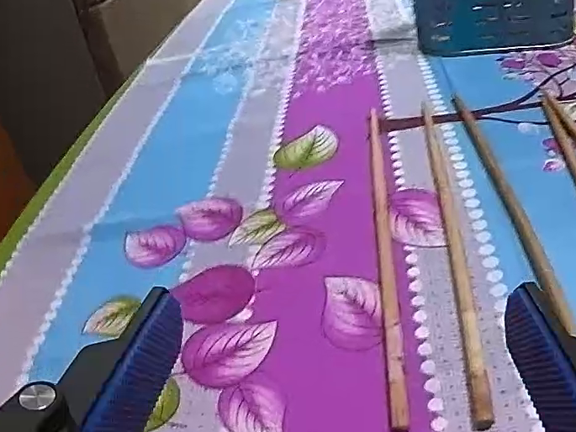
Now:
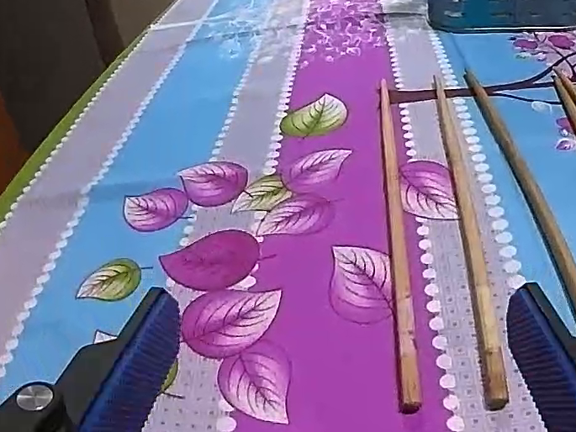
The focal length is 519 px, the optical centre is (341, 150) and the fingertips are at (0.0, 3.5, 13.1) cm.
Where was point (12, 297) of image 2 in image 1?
[21, 333]
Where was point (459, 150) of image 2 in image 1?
[446, 176]
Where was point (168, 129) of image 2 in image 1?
[166, 165]
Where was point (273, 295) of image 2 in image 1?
[269, 326]
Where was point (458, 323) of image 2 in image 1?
[446, 347]
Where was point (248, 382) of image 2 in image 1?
[246, 410]
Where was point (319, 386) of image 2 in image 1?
[314, 412]
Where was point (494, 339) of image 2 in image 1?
[480, 362]
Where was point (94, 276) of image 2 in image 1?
[99, 312]
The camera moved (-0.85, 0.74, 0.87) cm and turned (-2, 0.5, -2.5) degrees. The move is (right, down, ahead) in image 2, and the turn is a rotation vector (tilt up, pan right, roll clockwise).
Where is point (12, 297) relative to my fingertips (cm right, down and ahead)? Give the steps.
In image 1: (21, 333)
Lens distortion: too large to triangulate
Estimated depth ≈ 22.5 cm
Right of the camera ≈ -17.3 cm
Down from the camera ≈ 7.7 cm
Offset = (right, down, depth) − fingertips = (-17.3, 7.7, 22.5) − (0.0, 3.5, 13.1) = (-17.3, 4.2, 9.4) cm
Would closing now pinch that exact spot? no
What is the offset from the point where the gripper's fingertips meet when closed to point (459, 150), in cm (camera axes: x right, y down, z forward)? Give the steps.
In image 1: (446, 176)
Lens distortion: small
Corrected for the turn = (446, 176) rotated by (2, -0.5, 2.5) degrees = (440, 162)
Parallax in x = 440 − 459 = -19 px
Pixels from centre = 440 − 341 = 99 px
Depth = (focal length × move right − pixels from centre × move ahead) / parallax = (519 × (-0.85) − 99 × 0.87) / (-19) = (-441.15 − 86.13) / (-19) = -527.28 / (-19) = 27.8 cm
Right of the camera = (x − centre x) × depth / focal length = (459 − 341) × 27.8 / 519 = 6.3 cm
Down from the camera = (y − centre y) × depth / focal length = (150 − 150) × 27.8 / 519 = 0.0 cm
Offset = (right, down, depth) − fingertips = (6.3, 0.0, 27.8) − (0.0, 3.5, 13.1) = (6.3, -3.5, 14.7) cm
Would closing now pinch that exact spot? no
